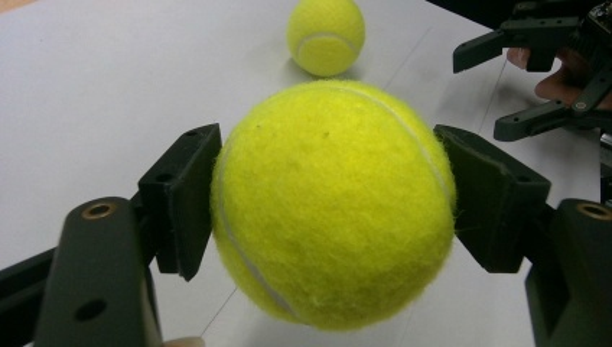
Calculate the distance from the spot at column 611, row 123 to the held ball seen at column 332, row 201. Use centimeters.
23.4 cm.

Calculate the distance from the spot at column 71, row 136 to the spot at column 335, row 272. Use centimeters.
22.0 cm.

Calculate the distance from the spot at column 111, row 86 to the spot at column 41, row 294. Use centimeters.
21.8 cm.

